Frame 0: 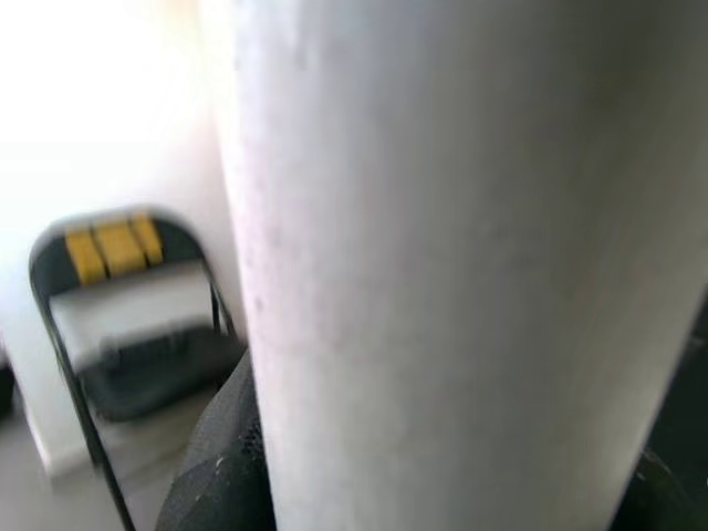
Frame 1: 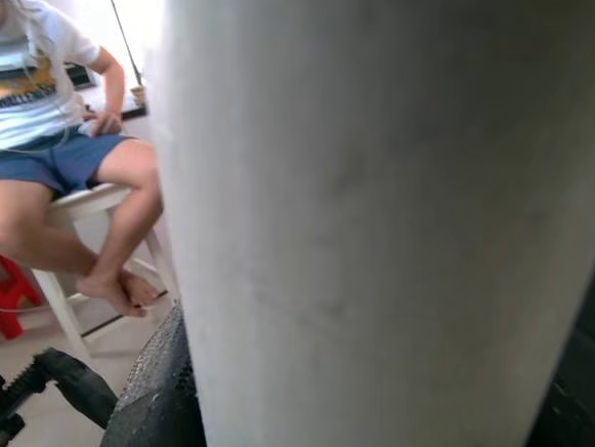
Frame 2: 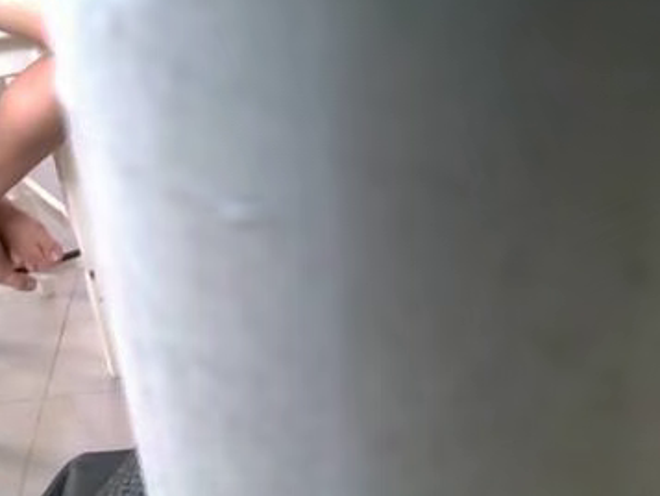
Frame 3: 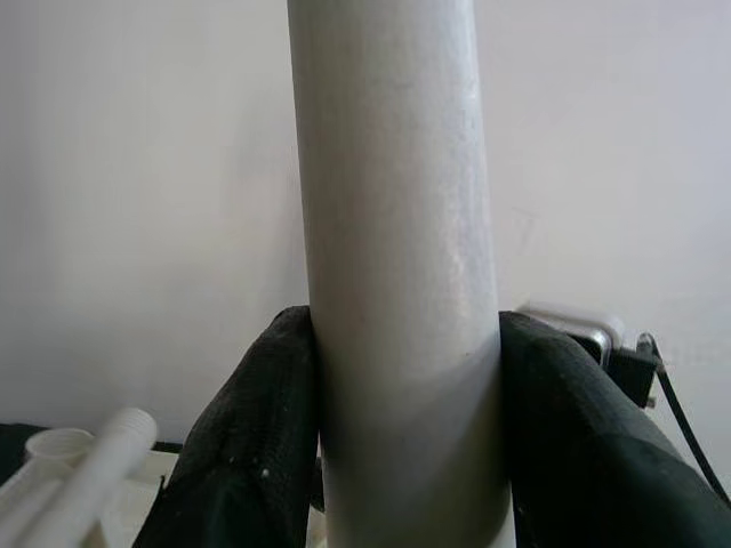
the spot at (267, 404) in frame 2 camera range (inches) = 2.1
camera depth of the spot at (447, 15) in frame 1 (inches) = 1.6
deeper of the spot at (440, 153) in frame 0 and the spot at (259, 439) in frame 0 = spot at (259, 439) in frame 0
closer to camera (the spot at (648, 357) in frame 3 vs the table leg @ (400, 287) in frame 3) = table leg @ (400, 287) in frame 3
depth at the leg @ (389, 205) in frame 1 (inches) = 1.9
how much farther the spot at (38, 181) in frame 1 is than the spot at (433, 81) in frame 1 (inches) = 38.1
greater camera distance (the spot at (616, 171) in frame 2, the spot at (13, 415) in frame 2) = spot at (13, 415) in frame 2
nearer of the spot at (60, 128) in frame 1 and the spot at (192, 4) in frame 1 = spot at (192, 4) in frame 1
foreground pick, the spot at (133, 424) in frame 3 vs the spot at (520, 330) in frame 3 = spot at (520, 330) in frame 3
